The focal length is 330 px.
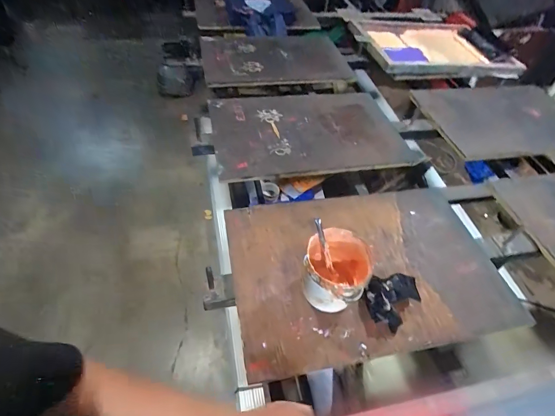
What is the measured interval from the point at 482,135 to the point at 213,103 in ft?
3.535

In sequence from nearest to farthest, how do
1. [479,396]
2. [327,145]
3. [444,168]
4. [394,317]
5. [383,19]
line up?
[479,396] → [394,317] → [327,145] → [383,19] → [444,168]

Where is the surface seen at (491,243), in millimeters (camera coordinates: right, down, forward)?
(553, 91, 851)

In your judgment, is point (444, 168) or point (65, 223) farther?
point (444, 168)

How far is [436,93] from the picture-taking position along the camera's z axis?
1.247 m

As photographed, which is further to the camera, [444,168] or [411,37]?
[444,168]

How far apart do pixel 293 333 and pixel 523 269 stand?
69.66 inches

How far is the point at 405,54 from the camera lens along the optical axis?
1.716 m

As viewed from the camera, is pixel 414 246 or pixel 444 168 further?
pixel 444 168

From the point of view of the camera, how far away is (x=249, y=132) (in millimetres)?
1049

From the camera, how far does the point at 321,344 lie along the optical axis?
2.025 ft

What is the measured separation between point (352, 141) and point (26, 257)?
174.6cm

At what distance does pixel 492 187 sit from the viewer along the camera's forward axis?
107.0cm

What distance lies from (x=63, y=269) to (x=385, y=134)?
1710mm

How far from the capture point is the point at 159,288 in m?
1.691

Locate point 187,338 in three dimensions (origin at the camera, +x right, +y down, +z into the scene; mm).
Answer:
(-406, 590, 1485)

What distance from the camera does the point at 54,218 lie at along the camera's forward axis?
1777mm

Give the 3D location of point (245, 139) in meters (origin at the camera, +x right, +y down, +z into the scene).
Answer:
(-0.100, -0.217, 1.044)

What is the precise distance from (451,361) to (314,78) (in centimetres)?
121.0

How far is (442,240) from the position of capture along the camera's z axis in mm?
824

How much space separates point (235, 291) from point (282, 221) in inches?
8.34

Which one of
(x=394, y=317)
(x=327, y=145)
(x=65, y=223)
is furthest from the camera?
(x=65, y=223)

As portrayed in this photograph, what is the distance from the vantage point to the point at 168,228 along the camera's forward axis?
1837 millimetres
